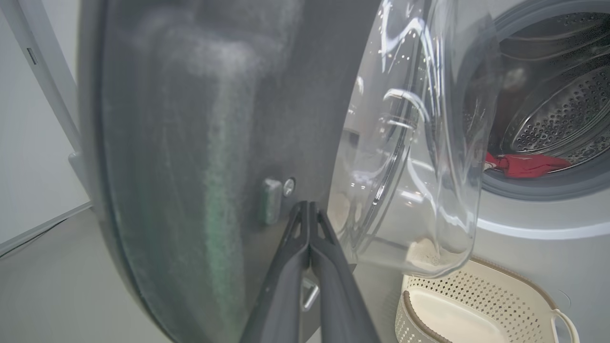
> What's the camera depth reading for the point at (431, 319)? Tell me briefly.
It's 19.2 in away.
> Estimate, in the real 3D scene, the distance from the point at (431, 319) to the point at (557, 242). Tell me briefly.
About 11.0 in, straight-line.
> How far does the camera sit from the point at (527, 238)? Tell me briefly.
16.8 in, roughly.
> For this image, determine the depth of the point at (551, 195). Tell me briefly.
I'd say 15.2 in.
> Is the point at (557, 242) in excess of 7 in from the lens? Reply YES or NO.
YES
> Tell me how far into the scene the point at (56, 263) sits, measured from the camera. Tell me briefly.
That's 18.7 in.
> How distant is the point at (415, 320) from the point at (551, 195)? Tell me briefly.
About 12.6 in, straight-line.
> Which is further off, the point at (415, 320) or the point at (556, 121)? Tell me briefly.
Looks like the point at (556, 121).
